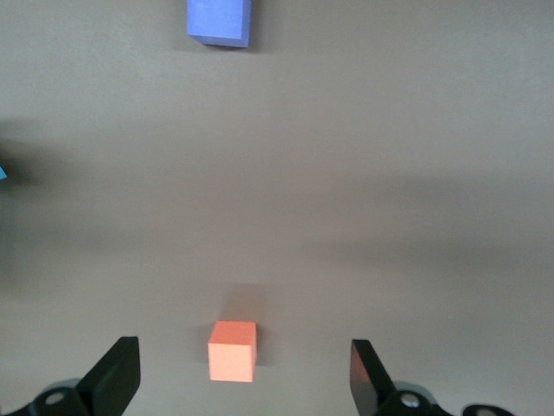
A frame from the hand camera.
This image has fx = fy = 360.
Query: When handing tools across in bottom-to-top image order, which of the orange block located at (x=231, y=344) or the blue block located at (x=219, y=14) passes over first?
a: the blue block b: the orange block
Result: b
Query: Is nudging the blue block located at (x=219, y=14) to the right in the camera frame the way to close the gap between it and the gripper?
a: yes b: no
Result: a
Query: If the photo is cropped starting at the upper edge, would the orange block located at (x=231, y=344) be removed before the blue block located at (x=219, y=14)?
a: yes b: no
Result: b
